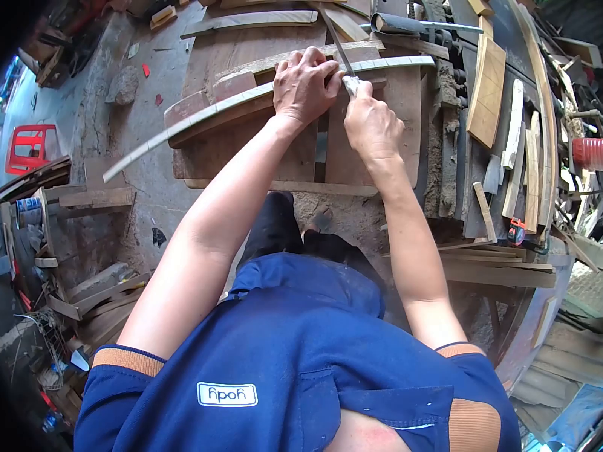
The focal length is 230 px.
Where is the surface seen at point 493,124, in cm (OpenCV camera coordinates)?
(45.3, -25.2, 37.5)

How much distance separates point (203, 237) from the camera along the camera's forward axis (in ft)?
0.692

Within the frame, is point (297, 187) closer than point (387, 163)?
No

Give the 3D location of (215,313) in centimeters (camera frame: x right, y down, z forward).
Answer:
(-7.3, 7.2, 17.4)

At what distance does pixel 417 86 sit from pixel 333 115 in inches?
7.21

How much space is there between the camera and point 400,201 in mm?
270

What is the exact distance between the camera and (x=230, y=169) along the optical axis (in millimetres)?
254

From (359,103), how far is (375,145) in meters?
0.067

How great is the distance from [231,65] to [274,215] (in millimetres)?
405

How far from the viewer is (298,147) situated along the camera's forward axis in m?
0.384

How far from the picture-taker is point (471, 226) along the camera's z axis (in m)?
0.450

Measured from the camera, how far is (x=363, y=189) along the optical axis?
15.75 inches

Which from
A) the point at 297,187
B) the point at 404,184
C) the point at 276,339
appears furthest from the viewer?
the point at 297,187

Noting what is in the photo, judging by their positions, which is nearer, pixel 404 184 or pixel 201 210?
pixel 201 210

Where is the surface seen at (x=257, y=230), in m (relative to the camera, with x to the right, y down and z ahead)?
(-0.114, 0.013, 0.598)

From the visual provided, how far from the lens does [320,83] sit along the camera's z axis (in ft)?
0.925

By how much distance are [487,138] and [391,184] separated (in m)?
0.367

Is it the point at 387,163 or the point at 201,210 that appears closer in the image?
the point at 201,210

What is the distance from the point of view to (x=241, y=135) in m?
0.384

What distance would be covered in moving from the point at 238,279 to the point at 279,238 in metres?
0.173

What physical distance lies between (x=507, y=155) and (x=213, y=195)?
65.2cm

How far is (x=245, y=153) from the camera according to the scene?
0.871 ft

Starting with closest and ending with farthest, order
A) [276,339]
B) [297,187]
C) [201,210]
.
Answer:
[276,339]
[201,210]
[297,187]
